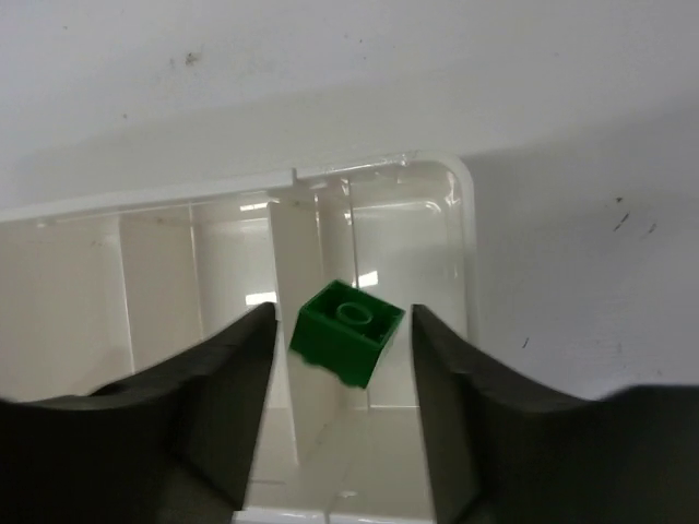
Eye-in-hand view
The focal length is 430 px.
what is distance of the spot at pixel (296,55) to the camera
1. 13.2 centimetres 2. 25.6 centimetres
2
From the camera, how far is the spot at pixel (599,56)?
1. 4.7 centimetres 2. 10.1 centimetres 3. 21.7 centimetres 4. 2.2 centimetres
3
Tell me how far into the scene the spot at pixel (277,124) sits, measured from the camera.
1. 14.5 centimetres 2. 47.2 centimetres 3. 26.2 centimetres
3
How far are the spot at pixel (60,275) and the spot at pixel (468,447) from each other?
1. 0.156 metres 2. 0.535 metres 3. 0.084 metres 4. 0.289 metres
4
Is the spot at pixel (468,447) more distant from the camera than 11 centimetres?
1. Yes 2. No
2
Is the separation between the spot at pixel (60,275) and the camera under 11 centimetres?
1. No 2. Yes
1
